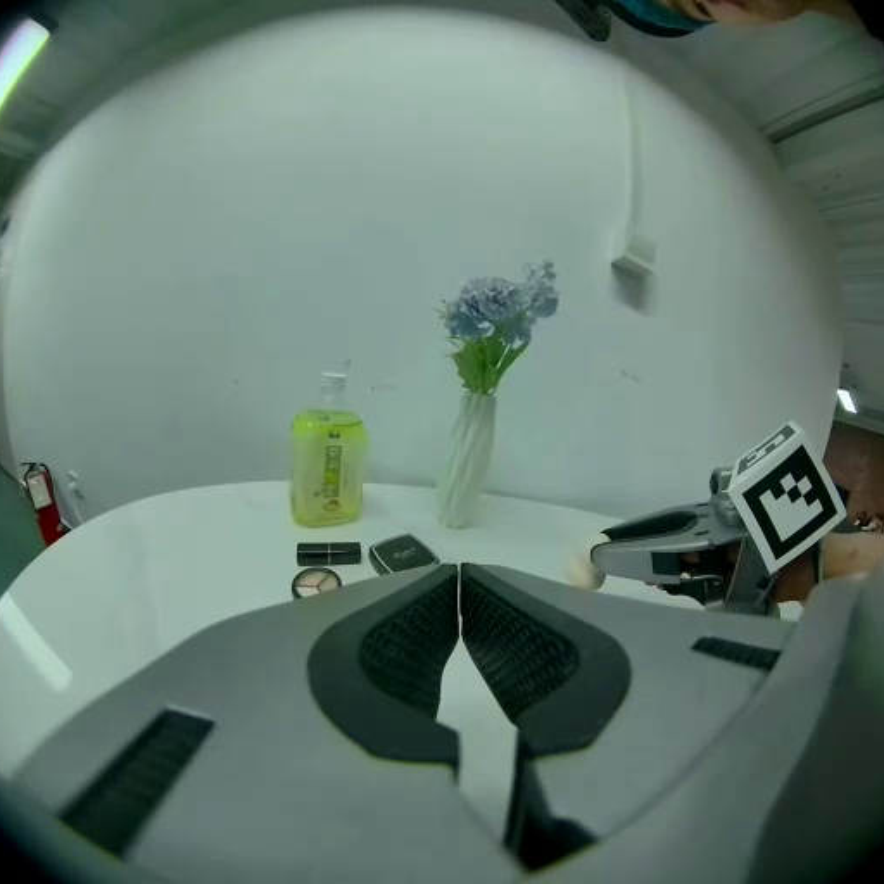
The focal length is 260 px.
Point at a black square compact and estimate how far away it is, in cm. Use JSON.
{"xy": [403, 555], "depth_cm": 29.5}
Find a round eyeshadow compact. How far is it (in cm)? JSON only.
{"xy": [316, 584], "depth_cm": 22.2}
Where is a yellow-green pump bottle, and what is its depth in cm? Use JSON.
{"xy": [328, 467], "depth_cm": 30.8}
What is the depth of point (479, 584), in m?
0.087
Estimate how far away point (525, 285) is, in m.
0.231
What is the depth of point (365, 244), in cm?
40.8
